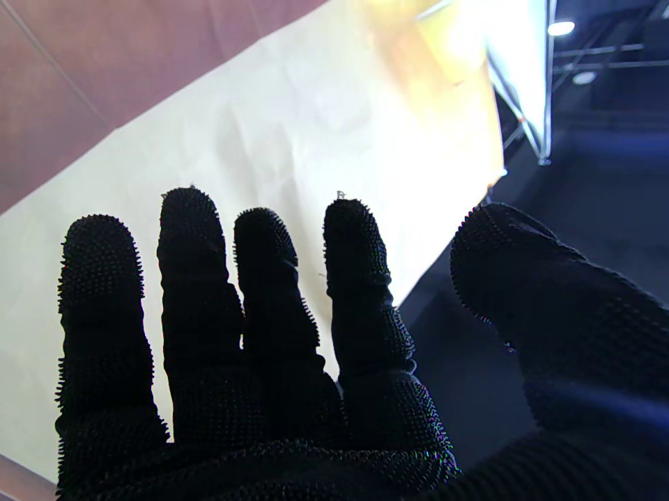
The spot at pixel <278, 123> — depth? 0.868 m.
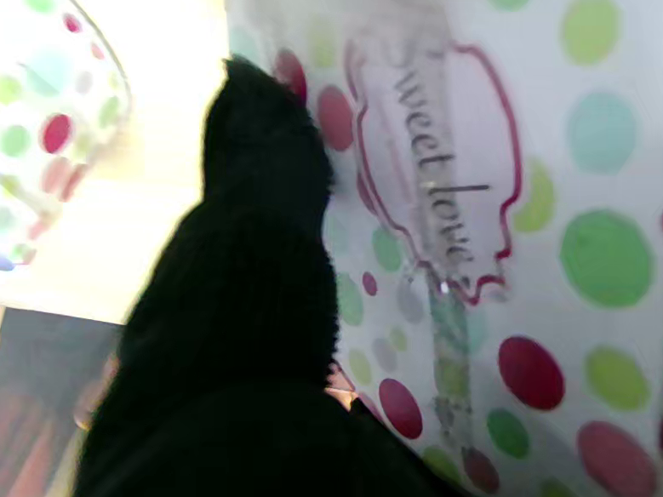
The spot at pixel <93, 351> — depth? 0.905 m.
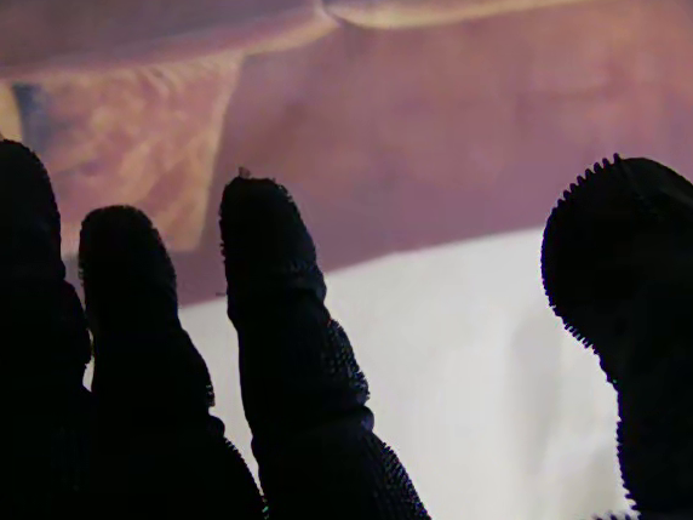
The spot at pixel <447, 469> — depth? 0.916 m.
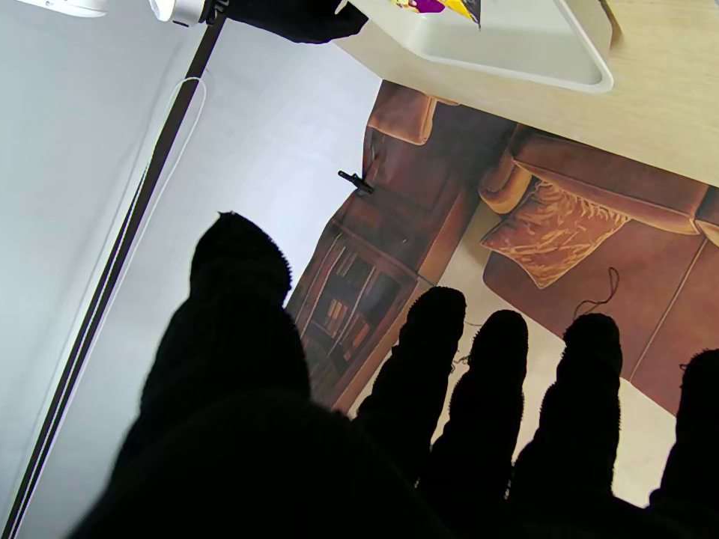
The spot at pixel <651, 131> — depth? 0.431 m.
